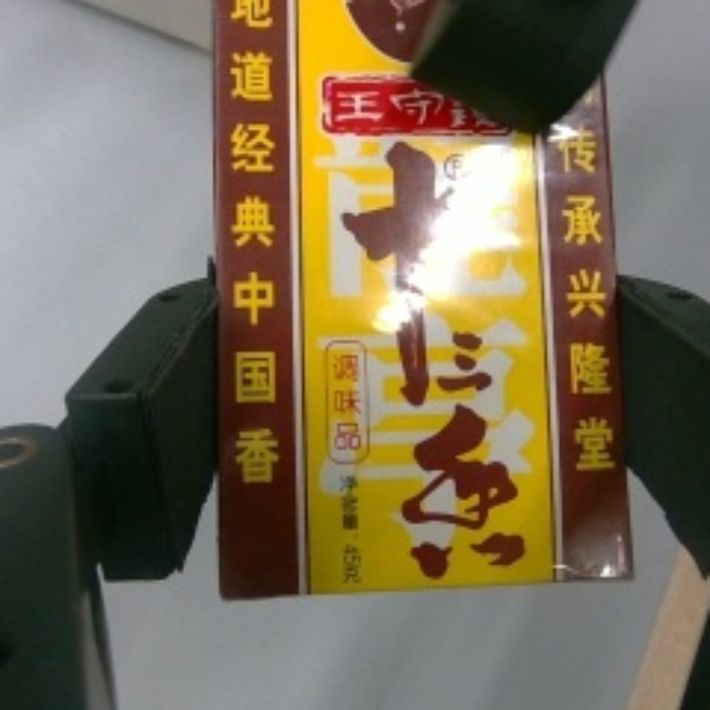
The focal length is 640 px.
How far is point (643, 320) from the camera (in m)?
0.081
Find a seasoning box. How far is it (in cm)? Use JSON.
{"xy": [421, 424], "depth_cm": 8.3}
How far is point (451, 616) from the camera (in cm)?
16.3
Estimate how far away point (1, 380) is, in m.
0.200
